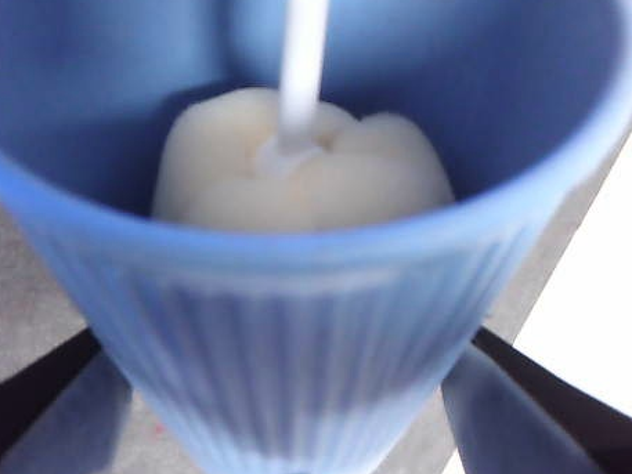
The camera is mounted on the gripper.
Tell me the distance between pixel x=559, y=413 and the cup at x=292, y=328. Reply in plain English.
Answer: Pixel x=559, y=413 and the cup at x=292, y=328 sit about 49 mm from each other.
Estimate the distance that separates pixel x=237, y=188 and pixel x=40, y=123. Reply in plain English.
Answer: Measured in 3D, the distance from pixel x=237, y=188 to pixel x=40, y=123 is 30 mm.
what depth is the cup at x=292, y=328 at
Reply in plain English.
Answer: Along the camera's viewing axis, the cup at x=292, y=328 is 62 mm out.
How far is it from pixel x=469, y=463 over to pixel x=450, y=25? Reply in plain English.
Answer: The real-world distance between pixel x=469, y=463 and pixel x=450, y=25 is approximately 76 mm.
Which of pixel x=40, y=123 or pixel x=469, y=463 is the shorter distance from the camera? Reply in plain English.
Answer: For pixel x=40, y=123 versus pixel x=469, y=463, closer to the camera is pixel x=40, y=123.
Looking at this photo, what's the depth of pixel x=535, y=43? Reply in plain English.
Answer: Pixel x=535, y=43 lies at roughly 84 mm from the camera.
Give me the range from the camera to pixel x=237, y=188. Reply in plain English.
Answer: Relative to the camera, pixel x=237, y=188 sits at a depth of 98 mm.
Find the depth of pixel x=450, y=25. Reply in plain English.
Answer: The camera is separated from pixel x=450, y=25 by 99 mm.
